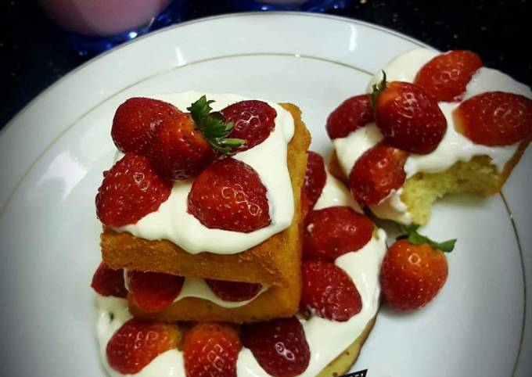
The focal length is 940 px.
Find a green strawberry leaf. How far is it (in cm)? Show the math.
Location: (213, 127)
Endpoints: (195, 102), (233, 151)
Apparent span = √((233 - 195)² + (151 - 102)²) = 62 px
Real span ≈ 2.3 cm
Depth = focal length × real span / apparent span = 940 × 2.3 / 62 = 34.9 cm
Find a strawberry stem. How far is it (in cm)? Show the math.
Location: (424, 239)
Endpoints: (399, 230), (454, 248)
Apparent span = √((454 - 399)² + (248 - 230)²) = 58 px
Real span ≈ 2.5 cm
Depth = focal length × real span / apparent span = 940 × 2.5 / 58 = 40.5 cm
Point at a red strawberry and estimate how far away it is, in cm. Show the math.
Location: (190, 141)
Endpoints: (153, 166), (221, 120)
Apparent span = √((221 - 153)² + (166 - 120)²) = 82 px
Real span ≈ 3.0 cm
Depth = focal length × real span / apparent span = 940 × 3.0 / 82 = 34.4 cm
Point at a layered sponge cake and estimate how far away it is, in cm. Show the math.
Location: (223, 245)
Endpoints: (154, 317), (307, 131)
Apparent span = √((307 - 154)² + (317 - 131)²) = 241 px
Real span ≈ 9.2 cm
Depth = focal length × real span / apparent span = 940 × 9.2 / 241 = 35.9 cm
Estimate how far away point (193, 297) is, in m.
0.39
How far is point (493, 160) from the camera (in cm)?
42.0
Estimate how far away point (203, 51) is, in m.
0.50
